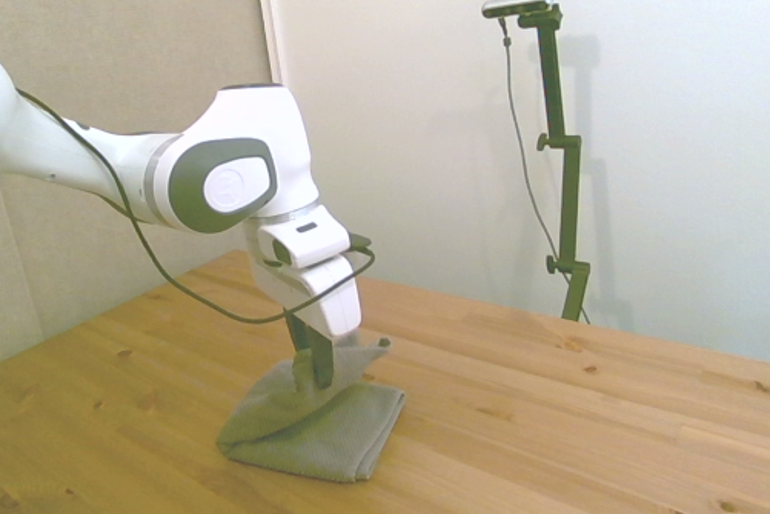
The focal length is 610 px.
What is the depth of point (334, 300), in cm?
58.4
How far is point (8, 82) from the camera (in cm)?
45.0
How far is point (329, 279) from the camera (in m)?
0.584
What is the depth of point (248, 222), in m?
0.628
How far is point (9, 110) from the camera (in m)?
0.449
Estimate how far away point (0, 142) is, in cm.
44.8
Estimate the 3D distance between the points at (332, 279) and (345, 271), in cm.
1.5
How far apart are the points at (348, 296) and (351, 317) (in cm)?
2.2
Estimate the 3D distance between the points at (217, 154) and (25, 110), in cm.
16.4
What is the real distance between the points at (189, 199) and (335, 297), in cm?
16.9
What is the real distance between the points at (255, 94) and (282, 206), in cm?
11.4
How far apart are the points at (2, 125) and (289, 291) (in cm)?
33.3
